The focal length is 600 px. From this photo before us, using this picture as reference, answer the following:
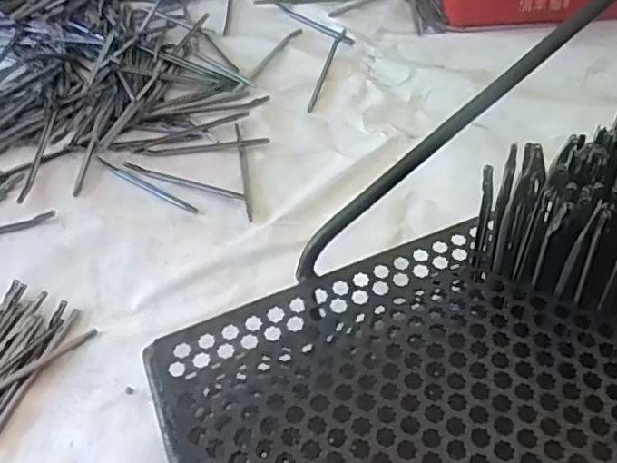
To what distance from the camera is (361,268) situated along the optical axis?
31.6cm

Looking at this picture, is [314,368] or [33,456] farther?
[33,456]

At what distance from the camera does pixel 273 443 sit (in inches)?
10.04

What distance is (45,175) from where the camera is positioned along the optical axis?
52.7 centimetres

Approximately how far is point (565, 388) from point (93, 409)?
0.28 metres

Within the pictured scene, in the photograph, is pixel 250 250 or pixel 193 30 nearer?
pixel 250 250

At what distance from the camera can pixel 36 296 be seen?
442 millimetres

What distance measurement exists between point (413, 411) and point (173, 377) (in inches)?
4.34

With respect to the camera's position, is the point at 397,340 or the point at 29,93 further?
the point at 29,93

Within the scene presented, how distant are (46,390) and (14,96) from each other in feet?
1.07

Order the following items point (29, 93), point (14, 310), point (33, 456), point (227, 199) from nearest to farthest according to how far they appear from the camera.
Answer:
1. point (33, 456)
2. point (14, 310)
3. point (227, 199)
4. point (29, 93)

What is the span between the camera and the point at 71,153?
538 millimetres

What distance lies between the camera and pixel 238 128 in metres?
0.54

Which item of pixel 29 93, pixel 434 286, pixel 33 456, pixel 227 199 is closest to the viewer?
pixel 434 286

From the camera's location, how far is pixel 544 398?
25.9cm

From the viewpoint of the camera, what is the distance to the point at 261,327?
0.30m

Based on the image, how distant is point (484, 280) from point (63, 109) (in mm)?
439

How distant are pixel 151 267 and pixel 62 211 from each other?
0.11 metres

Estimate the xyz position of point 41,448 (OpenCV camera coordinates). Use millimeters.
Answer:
(-162, 132, 373)

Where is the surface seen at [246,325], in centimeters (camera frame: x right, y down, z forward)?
(-3.1, 4.6, 29.8)

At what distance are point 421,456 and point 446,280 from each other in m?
0.09

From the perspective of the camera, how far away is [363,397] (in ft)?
0.88

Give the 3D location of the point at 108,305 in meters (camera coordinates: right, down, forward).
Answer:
(-0.142, 0.053, 0.436)
